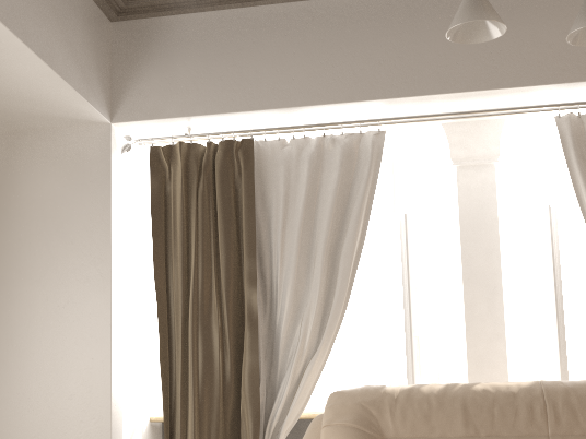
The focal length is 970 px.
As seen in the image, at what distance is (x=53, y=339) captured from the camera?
4817 millimetres

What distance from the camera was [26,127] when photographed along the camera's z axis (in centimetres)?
501

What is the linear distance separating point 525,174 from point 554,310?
42.4 inches

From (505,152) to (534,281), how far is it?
2.44 ft

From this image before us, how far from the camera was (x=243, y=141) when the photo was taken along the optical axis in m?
5.00

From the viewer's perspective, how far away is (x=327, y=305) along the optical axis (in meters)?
4.88

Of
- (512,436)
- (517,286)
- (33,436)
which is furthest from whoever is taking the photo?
(517,286)

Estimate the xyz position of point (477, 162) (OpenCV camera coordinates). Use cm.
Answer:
(97, -30, 521)

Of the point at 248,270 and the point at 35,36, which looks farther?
the point at 248,270

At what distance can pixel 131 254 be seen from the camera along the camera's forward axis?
17.1 ft

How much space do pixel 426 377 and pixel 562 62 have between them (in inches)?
72.8

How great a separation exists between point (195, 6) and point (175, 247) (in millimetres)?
1236

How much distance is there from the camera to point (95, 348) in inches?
188

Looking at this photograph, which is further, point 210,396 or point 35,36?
point 210,396

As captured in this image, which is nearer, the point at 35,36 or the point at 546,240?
the point at 35,36

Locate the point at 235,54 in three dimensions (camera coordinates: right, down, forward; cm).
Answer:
(-29, -84, 499)

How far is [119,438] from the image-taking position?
4789mm

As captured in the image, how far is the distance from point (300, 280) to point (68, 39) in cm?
161

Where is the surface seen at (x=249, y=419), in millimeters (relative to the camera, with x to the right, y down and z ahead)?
(-211, 982, 4695)

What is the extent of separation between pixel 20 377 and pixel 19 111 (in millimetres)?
1334

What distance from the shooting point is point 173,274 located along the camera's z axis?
4915mm

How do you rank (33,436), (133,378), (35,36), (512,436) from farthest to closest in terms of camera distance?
(133,378), (33,436), (35,36), (512,436)

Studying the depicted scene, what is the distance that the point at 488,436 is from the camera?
385cm
